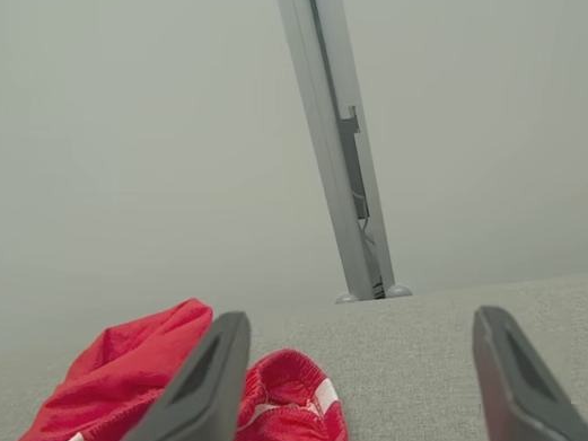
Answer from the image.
Operator: Please tell me the depth of point column 462, row 44 as seen from the camera.
Robot: 66.0cm
Operator: nearer the camera? point column 192, row 412 or point column 312, row 398
Robot: Point column 192, row 412
Operator: In this picture, how far from the camera is point column 114, row 265?
Robot: 86.2cm
Operator: Camera-wise, point column 91, row 440 or point column 368, row 172, which is closer?
Robot: Point column 91, row 440
